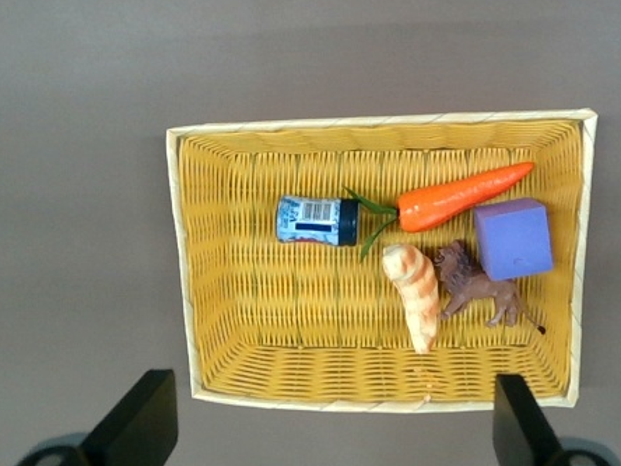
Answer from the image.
Ignore everything else; how wide is the yellow basket?
A) 15.0 in
B) 7.8 in
Answer: A)
Give the depth of the carrot relative to the camera.
A) 20.9 in
B) 7.3 in
C) 12.4 in
D) 4.3 in
Answer: A)
Report the depth value at the yellow basket.
A) 20.9 in
B) 12.3 in
Answer: A)
The yellow basket at x=192, y=270 and the carrot at x=463, y=196: distance?
A) 10.9 in
B) 5.3 in
Answer: A)
